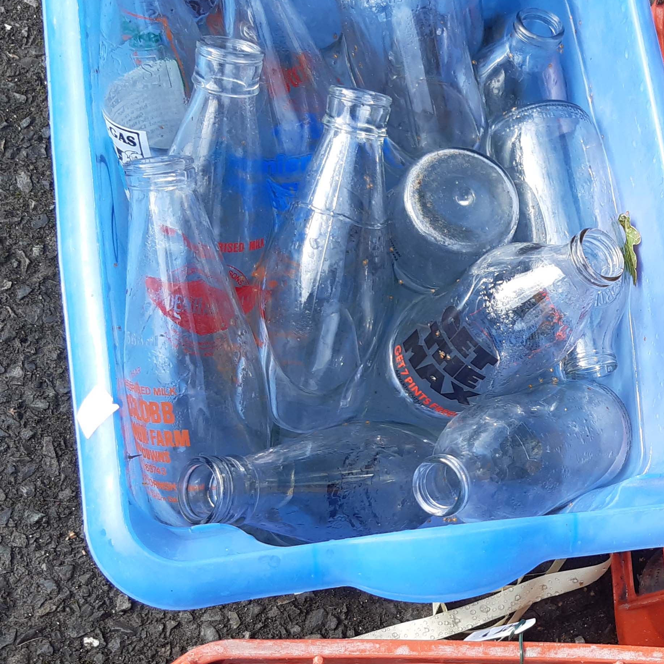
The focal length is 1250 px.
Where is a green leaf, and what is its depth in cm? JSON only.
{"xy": [630, 244], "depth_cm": 84.8}
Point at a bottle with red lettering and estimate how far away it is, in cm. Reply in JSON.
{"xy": [181, 338], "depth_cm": 76.7}
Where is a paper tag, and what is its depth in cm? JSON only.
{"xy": [501, 631], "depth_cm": 88.1}
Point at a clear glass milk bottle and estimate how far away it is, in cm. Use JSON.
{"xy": [407, 26], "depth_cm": 85.8}
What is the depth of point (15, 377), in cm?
110.0
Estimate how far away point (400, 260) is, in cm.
84.2
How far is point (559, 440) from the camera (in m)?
0.789
